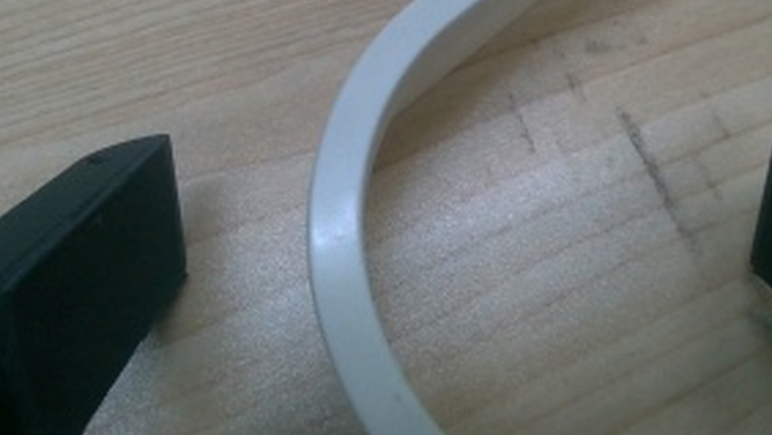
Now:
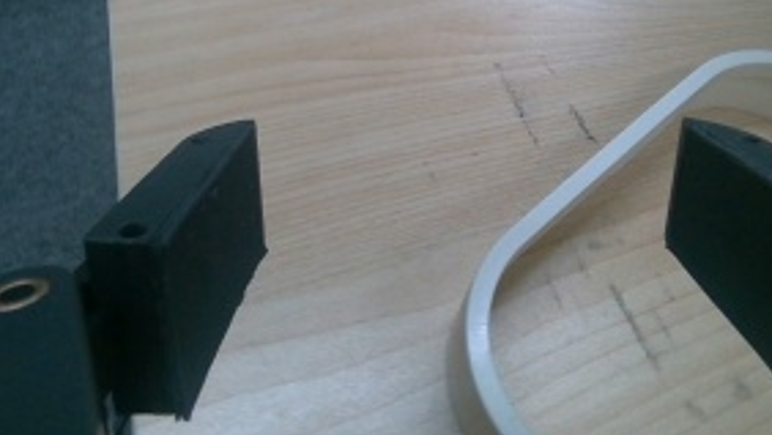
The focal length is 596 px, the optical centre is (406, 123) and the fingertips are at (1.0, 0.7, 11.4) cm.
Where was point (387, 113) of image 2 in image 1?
out of view
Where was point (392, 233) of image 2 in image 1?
[244, 31]
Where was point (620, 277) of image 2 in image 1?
[638, 100]
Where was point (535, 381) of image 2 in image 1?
[480, 278]
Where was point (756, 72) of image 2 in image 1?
out of view
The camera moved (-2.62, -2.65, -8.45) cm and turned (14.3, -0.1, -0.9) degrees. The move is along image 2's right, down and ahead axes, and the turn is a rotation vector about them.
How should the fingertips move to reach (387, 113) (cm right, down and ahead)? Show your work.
Same point in image 1: out of view, so can't triangulate
Depth ≈ 23.0 cm
Right of the camera = (x - centre x) * depth / focal length = (387 - 406) * 23.0 / 596 = -0.7 cm
Down from the camera = (y - centre y) * depth / focal length = (113 - 123) * 23.0 / 596 = -0.4 cm
Offset = (right, down, depth) - fingertips = (-0.7, -0.4, 23.0) - (1.0, 0.7, 11.4) = (-1.7, -1.1, 11.6) cm
Would closing now pinch that exact spot? no
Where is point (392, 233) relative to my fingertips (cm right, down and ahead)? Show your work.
Same point in image 1: (244, 31)
Lens distortion: small
Without the rotation = (244, 31) rotated by (-14.3, 0.1, 0.9) degrees = (247, 178)
Shift in x = 247 - 392 = -145 px
Pixels from centre = 247 - 406 = -159 px
Depth = (focal length * move right - pixels from centre * move ahead) / shift = (596 * (-2.62) - (-159) * (-8.45)) / (-145) = (-1561.52 - 1343.55) / (-145) = -2905.07 / (-145) = 20.0 cm
Right of the camera = (x - centre x) * depth / focal length = (392 - 406) * 20.0 / 596 = -0.5 cm
Down from the camera = (y - centre y) * depth / focal length = (233 - 123) * 20.0 / 596 = 3.7 cm
Offset = (right, down, depth) - fingertips = (-0.5, 3.7, 20.0) - (1.0, 0.7, 11.4) = (-1.5, 3.0, 8.6) cm
Would closing now pinch that exact spot? no
